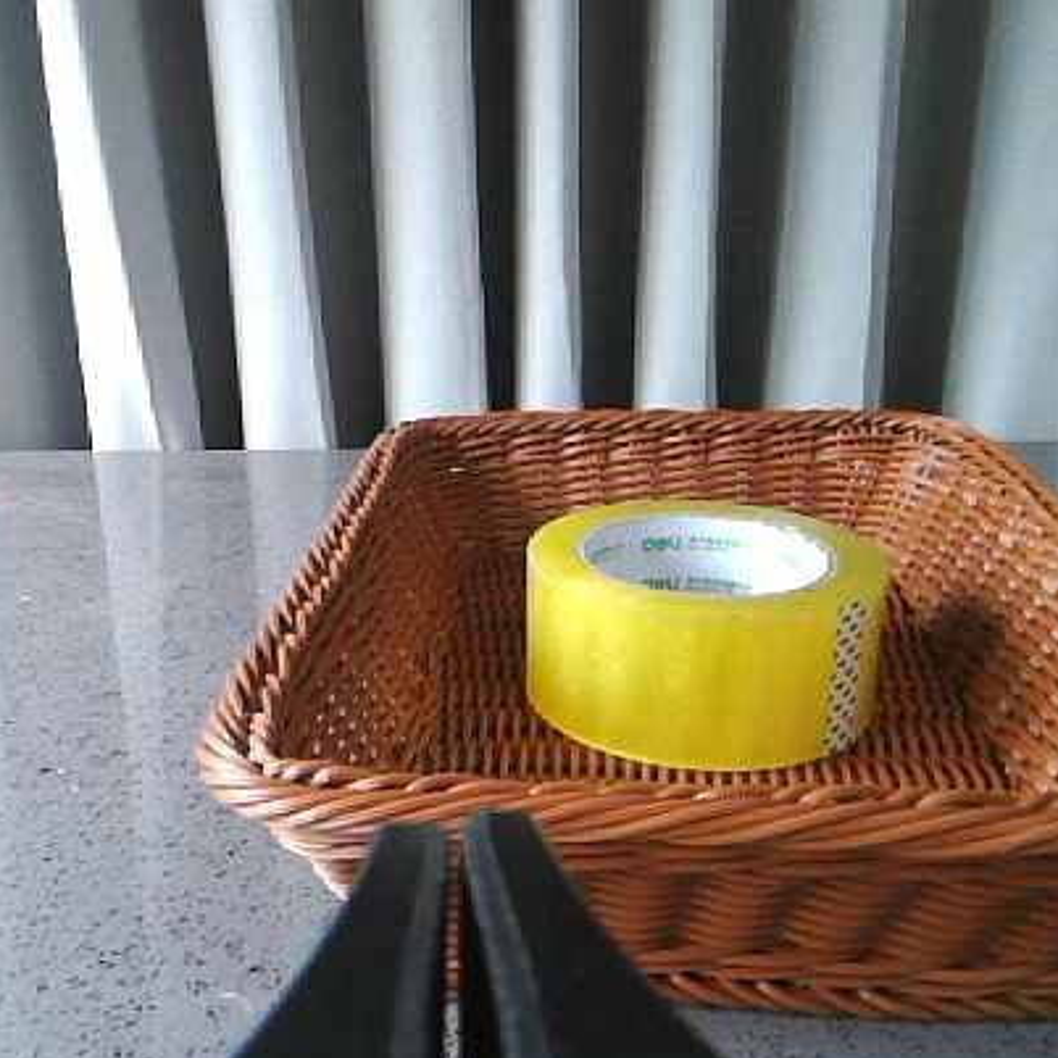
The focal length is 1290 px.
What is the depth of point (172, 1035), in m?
0.294
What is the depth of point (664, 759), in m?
0.380
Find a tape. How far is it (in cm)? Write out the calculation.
Position in the image: (704, 632)
Edges: (527, 635), (880, 635)
Apparent size = 880 − 527 = 353 px
Actual size ≈ 10.6 cm
Depth = focal length × actual size / apparent size = 1290 × 10.6 / 353 = 38.7 cm
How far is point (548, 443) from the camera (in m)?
0.561
